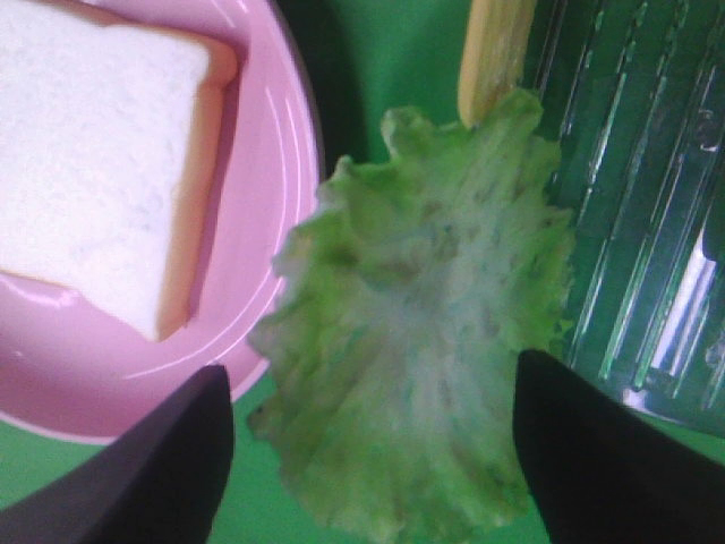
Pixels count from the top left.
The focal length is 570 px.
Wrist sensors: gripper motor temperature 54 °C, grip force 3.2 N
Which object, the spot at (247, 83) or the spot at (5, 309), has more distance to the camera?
spot at (5, 309)
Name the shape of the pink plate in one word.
round
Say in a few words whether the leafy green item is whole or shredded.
whole, in one piece
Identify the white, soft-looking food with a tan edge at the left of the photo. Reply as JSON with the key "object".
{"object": "bread"}
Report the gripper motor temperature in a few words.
54 °C
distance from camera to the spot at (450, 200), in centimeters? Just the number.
13.3
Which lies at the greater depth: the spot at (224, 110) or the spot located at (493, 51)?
spot at (224, 110)
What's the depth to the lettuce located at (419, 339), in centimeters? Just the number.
14.3
